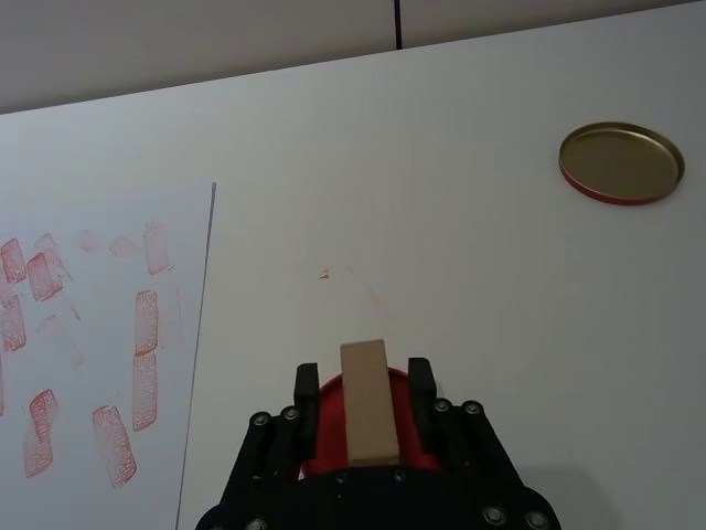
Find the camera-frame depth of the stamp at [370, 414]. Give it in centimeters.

~15.3 centimeters

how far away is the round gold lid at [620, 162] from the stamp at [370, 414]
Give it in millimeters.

~220 millimeters

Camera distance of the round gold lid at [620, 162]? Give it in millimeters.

~259 millimeters

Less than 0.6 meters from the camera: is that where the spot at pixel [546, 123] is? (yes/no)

yes

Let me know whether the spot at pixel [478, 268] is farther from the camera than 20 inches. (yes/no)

no

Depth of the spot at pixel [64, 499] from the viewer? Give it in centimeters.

~19.9 centimeters

